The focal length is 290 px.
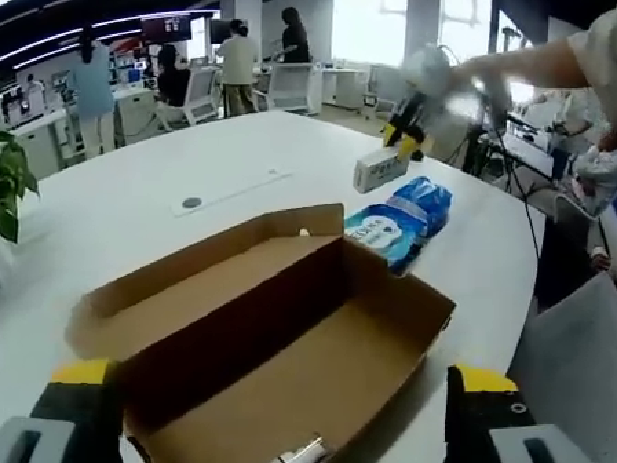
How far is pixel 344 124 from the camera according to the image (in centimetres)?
386.1

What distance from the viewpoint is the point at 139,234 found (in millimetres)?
456

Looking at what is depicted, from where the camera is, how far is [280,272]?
282 millimetres

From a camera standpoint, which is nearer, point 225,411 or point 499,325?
point 225,411

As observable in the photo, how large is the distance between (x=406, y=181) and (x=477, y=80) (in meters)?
0.337

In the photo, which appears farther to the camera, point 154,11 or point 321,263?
point 154,11

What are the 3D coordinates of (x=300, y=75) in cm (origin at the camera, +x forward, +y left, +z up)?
(254.1, 5.1, 152.3)

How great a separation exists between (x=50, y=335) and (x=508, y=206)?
3.211ft

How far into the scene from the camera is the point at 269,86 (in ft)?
8.101

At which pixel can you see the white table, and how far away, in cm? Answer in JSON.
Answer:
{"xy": [108, 217], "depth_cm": 49.8}

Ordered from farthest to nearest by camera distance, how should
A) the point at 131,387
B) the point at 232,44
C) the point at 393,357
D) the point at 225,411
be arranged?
1. the point at 232,44
2. the point at 393,357
3. the point at 225,411
4. the point at 131,387

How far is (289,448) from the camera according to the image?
20.9cm

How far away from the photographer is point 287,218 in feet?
1.363

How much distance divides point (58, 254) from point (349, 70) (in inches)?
188.34

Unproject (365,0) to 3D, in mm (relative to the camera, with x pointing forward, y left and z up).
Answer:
(3821, -1090, 4017)

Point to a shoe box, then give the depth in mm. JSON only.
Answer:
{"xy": [376, 349], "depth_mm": 306}

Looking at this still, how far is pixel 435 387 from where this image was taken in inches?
10.42

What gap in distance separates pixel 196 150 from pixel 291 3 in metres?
5.984

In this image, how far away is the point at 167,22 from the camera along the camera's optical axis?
2.237m
